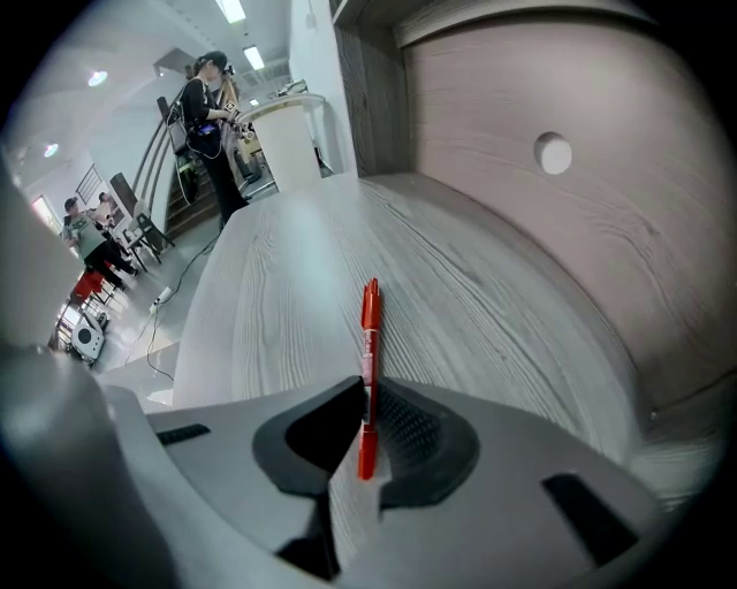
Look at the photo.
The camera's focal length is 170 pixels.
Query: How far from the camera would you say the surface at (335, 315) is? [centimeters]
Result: From the viewpoint of this photo, the surface at (335, 315) is 15.0 centimeters away.
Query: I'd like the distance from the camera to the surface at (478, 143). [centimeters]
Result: Seen from the camera, the surface at (478, 143) lies at a depth of 16.2 centimeters.
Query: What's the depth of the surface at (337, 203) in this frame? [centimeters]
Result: In this image, the depth of the surface at (337, 203) is roughly 28.4 centimeters.
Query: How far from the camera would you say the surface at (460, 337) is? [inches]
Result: The range from the camera to the surface at (460, 337) is 4.8 inches.
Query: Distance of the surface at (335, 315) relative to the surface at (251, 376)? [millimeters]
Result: The actual distance between the surface at (251, 376) and the surface at (335, 315) is close to 91 millimeters.
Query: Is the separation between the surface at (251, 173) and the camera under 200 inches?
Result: Yes.
